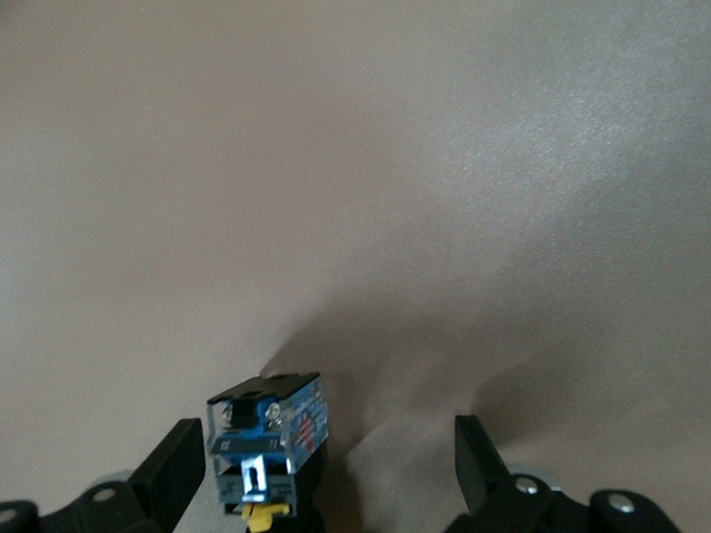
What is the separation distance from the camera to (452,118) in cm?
15.1

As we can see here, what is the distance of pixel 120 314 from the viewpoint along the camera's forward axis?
0.189 m

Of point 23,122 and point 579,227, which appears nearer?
point 579,227

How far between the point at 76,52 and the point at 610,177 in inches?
8.95

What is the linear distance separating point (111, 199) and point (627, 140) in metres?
0.203

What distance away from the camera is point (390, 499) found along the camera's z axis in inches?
6.21

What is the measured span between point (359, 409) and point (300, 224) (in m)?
0.073

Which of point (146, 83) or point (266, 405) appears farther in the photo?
point (146, 83)

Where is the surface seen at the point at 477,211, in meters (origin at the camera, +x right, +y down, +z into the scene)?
(0.041, -0.020, 0.149)

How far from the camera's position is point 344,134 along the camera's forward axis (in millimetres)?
161

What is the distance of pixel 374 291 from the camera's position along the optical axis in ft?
0.521

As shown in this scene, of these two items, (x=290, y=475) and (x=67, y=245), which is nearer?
(x=290, y=475)

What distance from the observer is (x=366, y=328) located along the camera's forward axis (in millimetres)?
160

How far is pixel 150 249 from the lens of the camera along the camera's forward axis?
7.27 inches

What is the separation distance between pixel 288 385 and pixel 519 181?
0.106 meters

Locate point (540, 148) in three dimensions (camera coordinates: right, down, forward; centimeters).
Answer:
(6.1, -4.0, 14.3)

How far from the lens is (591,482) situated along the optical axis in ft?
0.459
